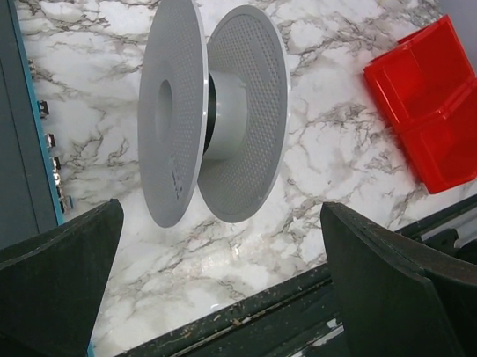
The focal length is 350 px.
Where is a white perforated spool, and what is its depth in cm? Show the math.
Position in the image: (246, 48)
Endpoints: (238, 220), (253, 7)
Size in pixels = √((253 − 238)² + (220 − 7)²) = 214 px
Real size ≈ 18.1 cm
Distance = focal length × real size / size in pixels = 350 × 18.1 / 214 = 29.6 cm
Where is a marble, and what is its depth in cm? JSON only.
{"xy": [340, 9], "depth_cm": 57.0}
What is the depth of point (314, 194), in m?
0.493
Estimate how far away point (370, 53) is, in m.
0.591
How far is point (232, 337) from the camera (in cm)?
41.0
